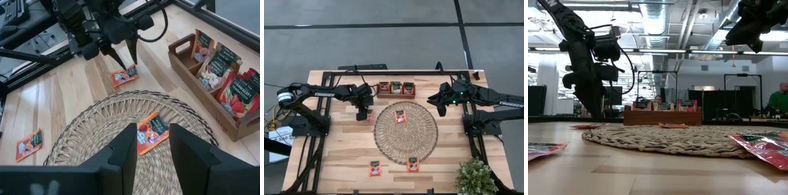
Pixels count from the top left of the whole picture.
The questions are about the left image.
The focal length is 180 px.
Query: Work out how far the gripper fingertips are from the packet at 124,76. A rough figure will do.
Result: 40 cm.
